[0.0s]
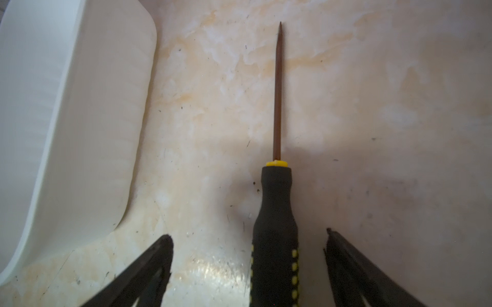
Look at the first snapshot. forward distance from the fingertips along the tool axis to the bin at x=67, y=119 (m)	0.05
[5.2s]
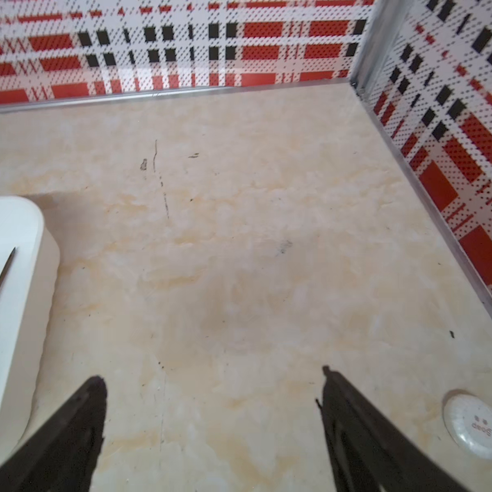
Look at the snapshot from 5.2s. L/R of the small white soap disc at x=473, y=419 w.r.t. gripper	right
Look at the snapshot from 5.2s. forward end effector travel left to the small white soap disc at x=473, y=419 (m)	0.09
